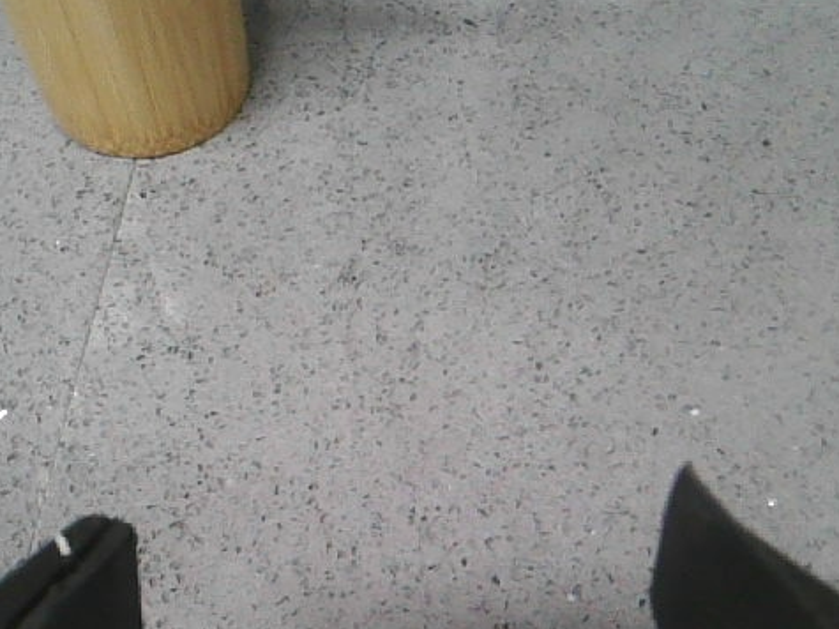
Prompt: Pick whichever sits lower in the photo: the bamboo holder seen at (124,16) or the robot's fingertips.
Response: The robot's fingertips

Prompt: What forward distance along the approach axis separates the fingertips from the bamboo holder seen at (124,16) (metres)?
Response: About 0.192 metres

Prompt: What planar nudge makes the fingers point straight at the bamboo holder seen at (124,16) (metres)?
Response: Left: 0.083 metres and up: 0.067 metres

